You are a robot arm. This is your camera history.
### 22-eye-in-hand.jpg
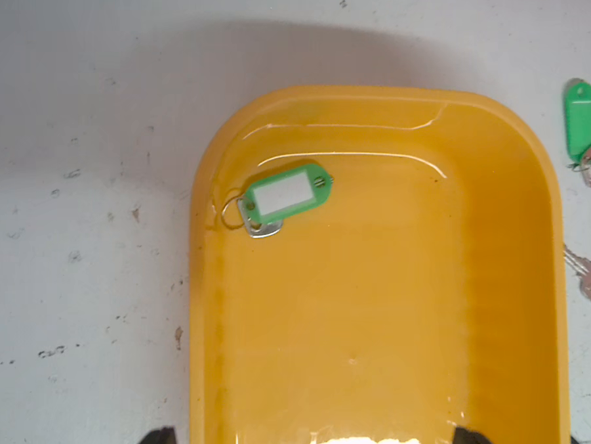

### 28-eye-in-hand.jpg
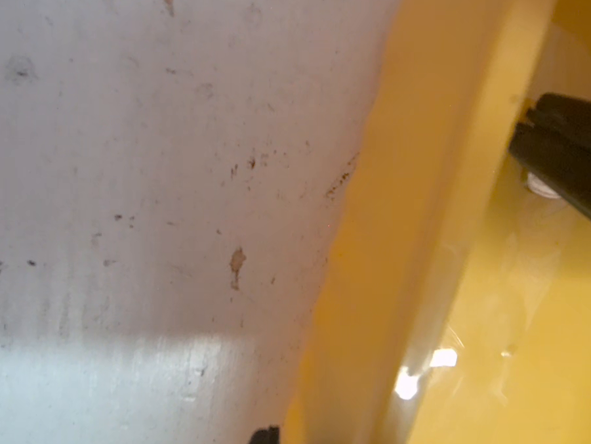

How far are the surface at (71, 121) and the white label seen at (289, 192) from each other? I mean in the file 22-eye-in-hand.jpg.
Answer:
about 11.4 centimetres
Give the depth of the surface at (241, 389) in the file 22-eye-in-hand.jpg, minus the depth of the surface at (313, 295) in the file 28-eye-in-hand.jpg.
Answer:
11.0 centimetres
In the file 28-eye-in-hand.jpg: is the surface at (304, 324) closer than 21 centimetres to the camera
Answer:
yep
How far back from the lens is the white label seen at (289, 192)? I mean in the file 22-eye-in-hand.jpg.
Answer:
about 23.4 centimetres
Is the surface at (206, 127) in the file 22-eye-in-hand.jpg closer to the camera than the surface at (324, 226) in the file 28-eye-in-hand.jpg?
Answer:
nope
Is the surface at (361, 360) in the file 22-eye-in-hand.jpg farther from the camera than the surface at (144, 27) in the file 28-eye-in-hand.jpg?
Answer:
yep
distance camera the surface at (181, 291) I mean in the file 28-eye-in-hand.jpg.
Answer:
about 11.5 centimetres
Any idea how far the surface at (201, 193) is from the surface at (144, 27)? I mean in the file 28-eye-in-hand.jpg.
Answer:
about 3.7 centimetres
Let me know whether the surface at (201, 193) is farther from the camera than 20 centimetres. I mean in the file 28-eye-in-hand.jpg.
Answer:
nope
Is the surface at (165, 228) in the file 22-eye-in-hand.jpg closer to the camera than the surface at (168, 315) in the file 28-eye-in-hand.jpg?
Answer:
nope
